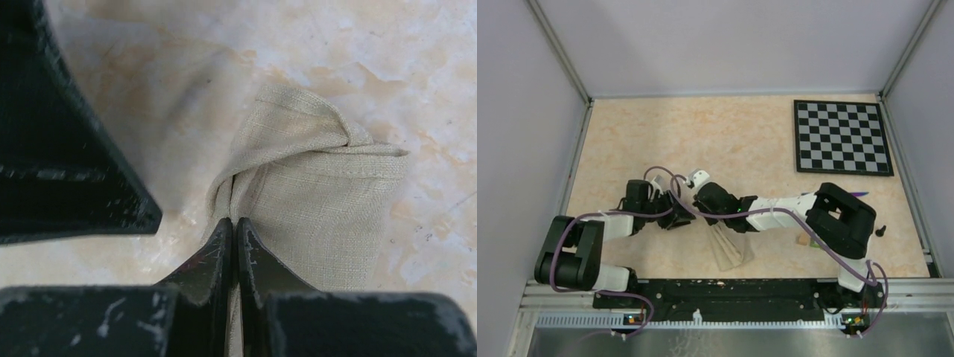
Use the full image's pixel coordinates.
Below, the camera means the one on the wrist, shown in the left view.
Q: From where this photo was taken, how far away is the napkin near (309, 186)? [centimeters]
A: Approximately 16.6 cm.
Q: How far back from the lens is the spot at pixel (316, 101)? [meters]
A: 0.164 m or so.
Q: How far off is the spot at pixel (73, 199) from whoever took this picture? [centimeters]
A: Roughly 11.7 cm.
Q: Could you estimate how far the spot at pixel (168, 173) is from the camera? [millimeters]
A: Maybe 172 mm.
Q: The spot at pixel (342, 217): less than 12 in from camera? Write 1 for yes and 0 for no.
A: 1
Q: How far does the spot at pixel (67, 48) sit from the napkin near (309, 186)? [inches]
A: Around 5.8 in, point to point.
